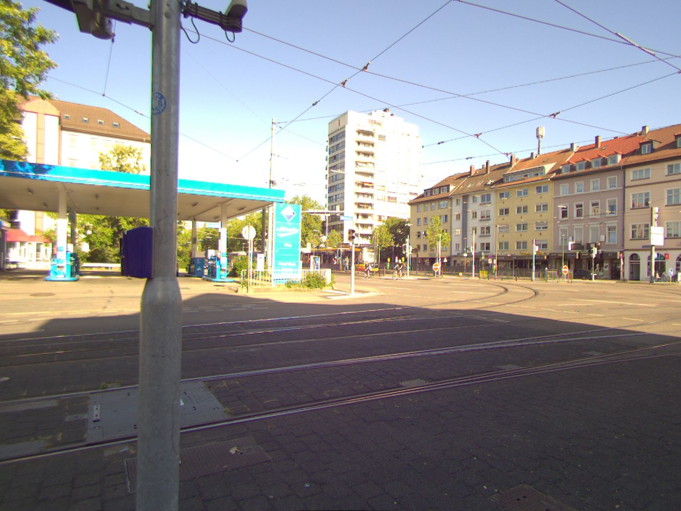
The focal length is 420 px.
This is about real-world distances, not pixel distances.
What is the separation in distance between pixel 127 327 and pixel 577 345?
26.8 feet

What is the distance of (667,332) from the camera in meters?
8.25

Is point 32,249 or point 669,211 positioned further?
point 669,211

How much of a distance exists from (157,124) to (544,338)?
7633mm

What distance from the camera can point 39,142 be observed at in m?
48.6

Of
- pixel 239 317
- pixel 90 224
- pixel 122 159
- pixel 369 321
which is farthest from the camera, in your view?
pixel 122 159

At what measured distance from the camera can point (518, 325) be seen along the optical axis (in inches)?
341

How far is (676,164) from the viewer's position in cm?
4960

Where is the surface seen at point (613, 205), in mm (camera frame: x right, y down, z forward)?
(36366, -6401, 55485)

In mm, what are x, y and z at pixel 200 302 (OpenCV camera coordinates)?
(-4712, 1531, 14163)

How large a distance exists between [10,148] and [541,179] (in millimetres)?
68860

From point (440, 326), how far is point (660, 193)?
5677 centimetres

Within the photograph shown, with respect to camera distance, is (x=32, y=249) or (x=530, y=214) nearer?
(x=32, y=249)

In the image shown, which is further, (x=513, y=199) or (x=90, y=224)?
(x=513, y=199)

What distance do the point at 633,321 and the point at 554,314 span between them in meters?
1.71

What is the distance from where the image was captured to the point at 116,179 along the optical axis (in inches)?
790

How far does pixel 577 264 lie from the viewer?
59888 mm

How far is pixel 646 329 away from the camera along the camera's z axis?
28.2 ft

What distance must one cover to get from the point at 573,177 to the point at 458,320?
6079 cm

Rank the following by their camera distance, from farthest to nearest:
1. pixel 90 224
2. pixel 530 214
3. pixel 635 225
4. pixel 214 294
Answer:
pixel 530 214, pixel 635 225, pixel 90 224, pixel 214 294

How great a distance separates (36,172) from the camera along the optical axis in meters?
18.5

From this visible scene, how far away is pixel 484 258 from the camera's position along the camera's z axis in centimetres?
7500

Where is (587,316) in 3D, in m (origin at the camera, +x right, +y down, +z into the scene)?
(6.29, 1.50, 10.59)
